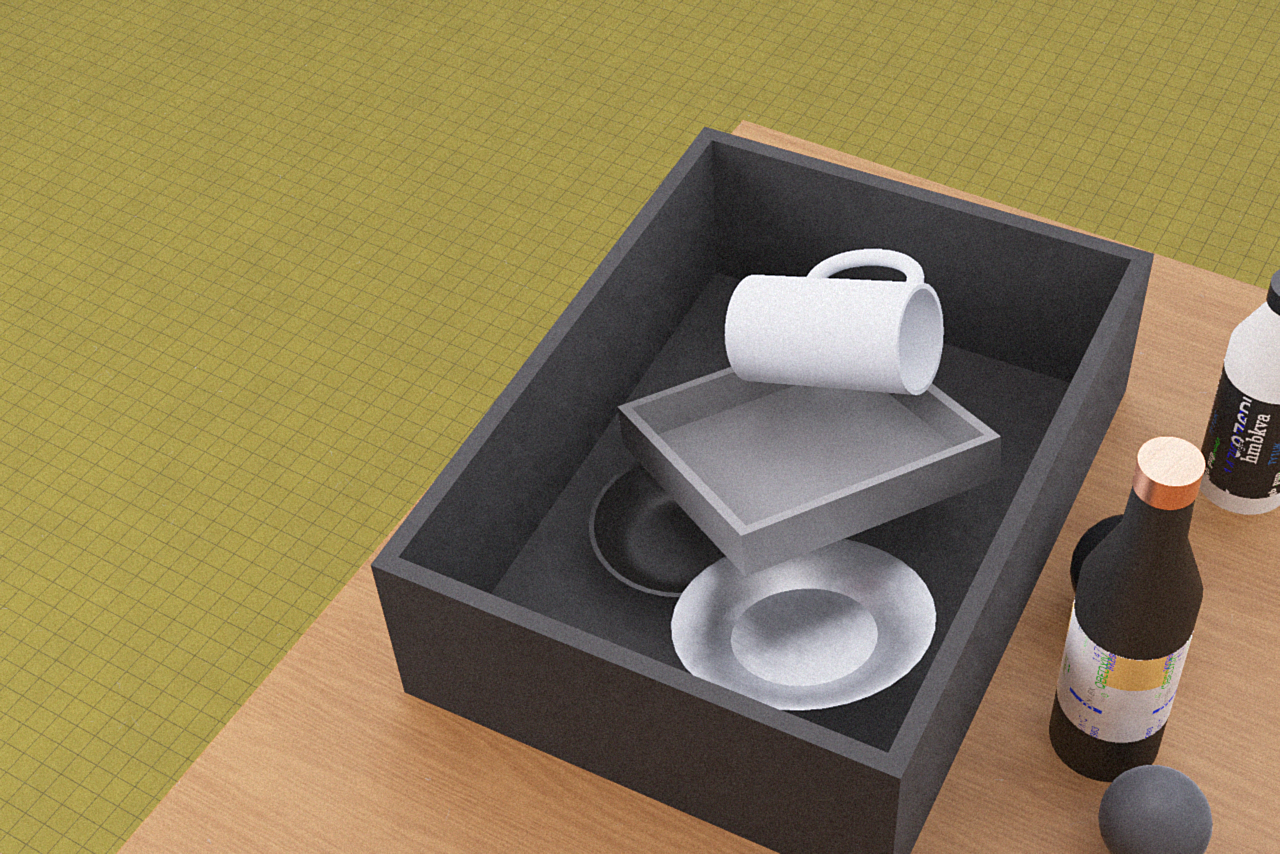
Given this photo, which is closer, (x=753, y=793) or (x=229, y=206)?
(x=753, y=793)

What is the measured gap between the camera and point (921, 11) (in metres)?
2.48

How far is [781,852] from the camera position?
0.97 metres

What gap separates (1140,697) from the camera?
0.93 meters

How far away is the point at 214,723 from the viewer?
1.76 metres

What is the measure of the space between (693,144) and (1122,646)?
1.492ft

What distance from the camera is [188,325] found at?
7.027 ft

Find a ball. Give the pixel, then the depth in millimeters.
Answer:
(1155, 813), 914 millimeters

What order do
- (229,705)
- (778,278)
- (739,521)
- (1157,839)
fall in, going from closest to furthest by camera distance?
(1157,839) < (739,521) < (778,278) < (229,705)

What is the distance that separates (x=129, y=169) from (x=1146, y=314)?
1519mm

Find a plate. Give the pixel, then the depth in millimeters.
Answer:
[806, 626], 1031 millimeters

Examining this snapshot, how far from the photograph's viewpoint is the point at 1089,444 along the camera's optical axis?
109.9cm

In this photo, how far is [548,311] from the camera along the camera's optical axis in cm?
212.4

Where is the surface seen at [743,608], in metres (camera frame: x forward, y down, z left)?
(1.049, 0.104, -0.060)

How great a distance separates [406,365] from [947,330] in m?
0.99

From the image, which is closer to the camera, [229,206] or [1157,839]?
[1157,839]

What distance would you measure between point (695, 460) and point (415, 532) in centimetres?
21.0

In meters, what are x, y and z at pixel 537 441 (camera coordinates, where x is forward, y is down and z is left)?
(1.084, 0.009, 0.061)

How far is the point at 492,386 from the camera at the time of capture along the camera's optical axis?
2.05 meters
